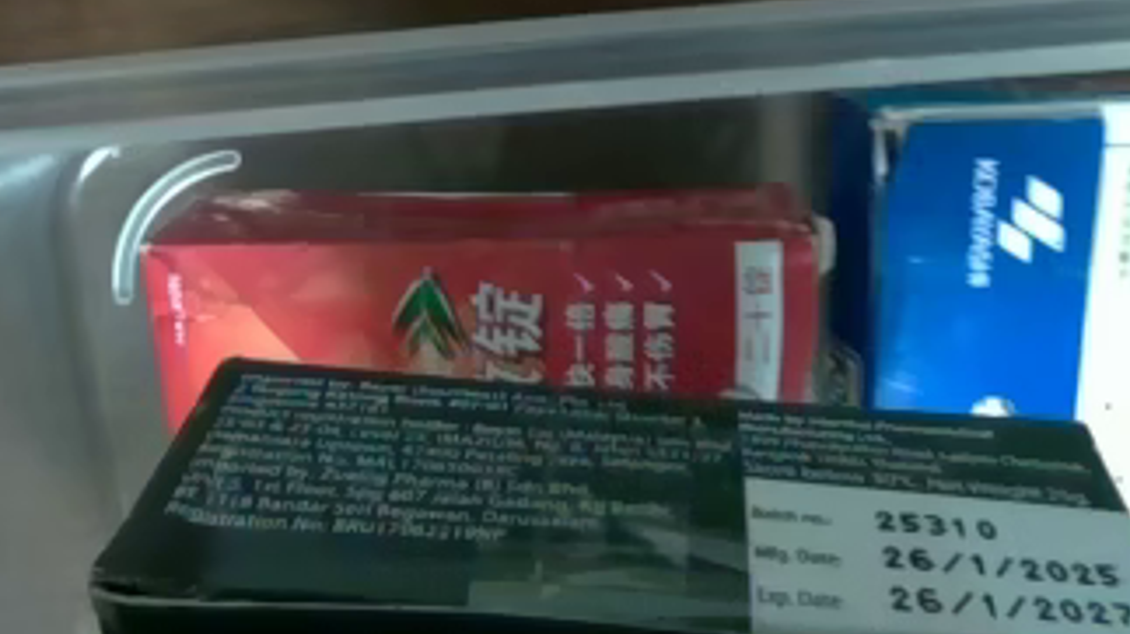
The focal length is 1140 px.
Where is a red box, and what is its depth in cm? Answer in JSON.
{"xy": [613, 292], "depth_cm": 14.4}
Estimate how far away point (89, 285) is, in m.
0.179
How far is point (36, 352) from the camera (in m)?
0.182
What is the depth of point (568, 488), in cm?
7.1
